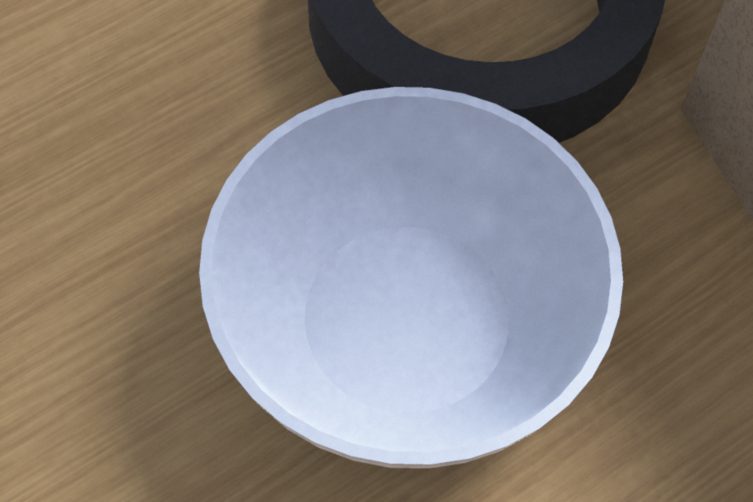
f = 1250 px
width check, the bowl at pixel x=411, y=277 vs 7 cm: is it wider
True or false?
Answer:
true
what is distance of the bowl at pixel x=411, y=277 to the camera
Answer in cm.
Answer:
about 34.9 cm
